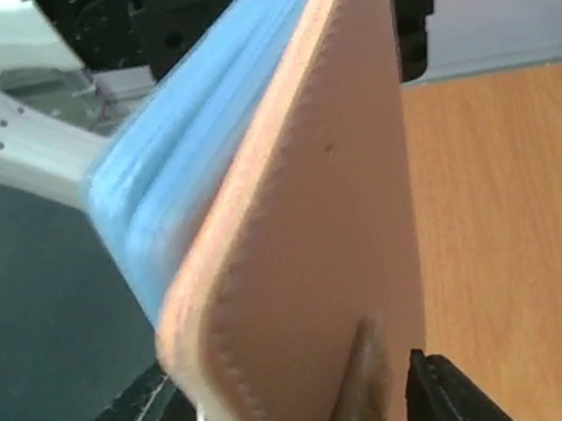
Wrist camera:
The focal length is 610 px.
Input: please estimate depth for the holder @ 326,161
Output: 3.0 inches.
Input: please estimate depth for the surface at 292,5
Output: 2.9 inches.
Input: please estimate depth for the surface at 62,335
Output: 25.2 inches.
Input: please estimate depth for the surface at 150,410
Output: 2.9 inches.
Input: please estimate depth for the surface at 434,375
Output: 3.2 inches.
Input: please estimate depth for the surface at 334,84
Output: 3.0 inches.
